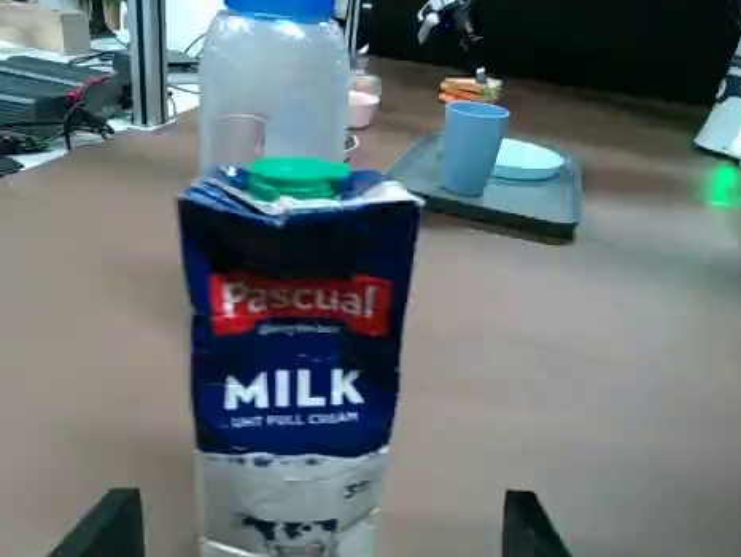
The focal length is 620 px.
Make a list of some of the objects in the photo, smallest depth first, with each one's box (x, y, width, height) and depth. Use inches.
- blue cup: [442, 102, 68, 95]; 29.4 in
- gray tray: [390, 134, 192, 106]; 30.6 in
- white plate: [493, 138, 71, 43]; 35.1 in

